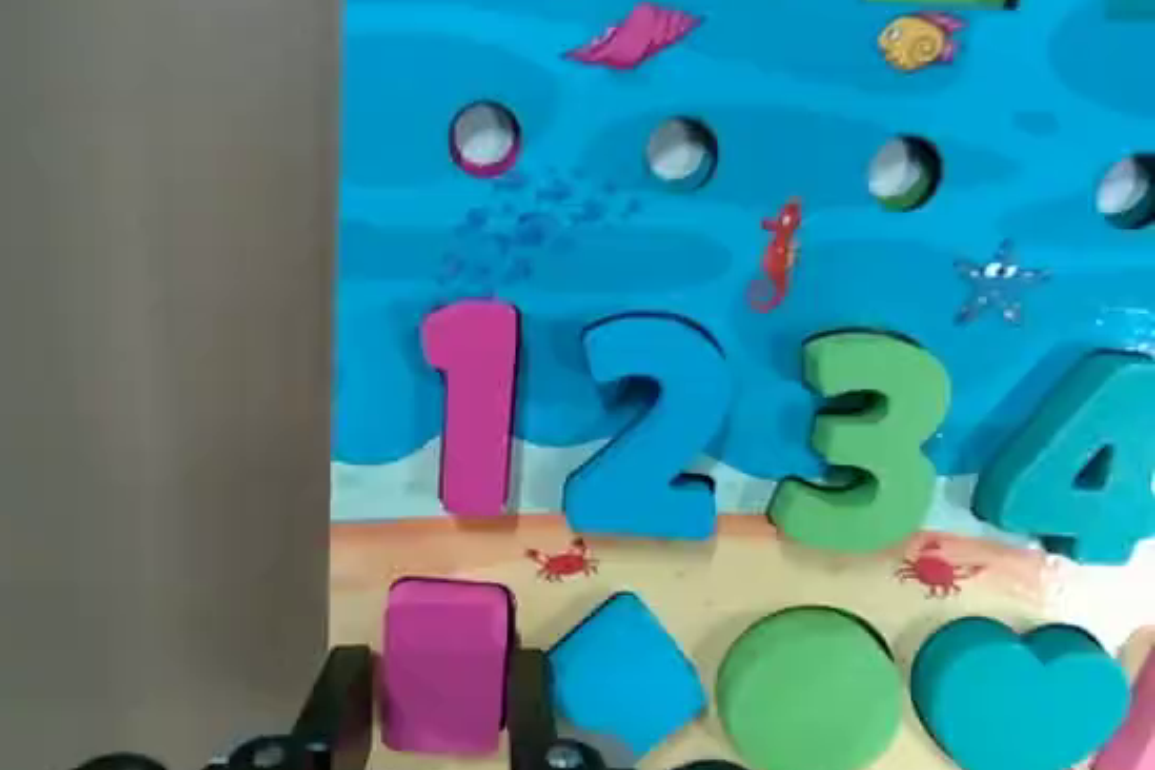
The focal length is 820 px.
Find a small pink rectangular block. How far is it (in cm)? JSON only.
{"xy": [447, 625], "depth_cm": 14.4}
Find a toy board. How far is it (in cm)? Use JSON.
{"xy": [745, 234], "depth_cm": 13.2}
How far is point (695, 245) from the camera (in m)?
0.133
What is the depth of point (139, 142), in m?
0.140
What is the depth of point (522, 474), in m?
0.143
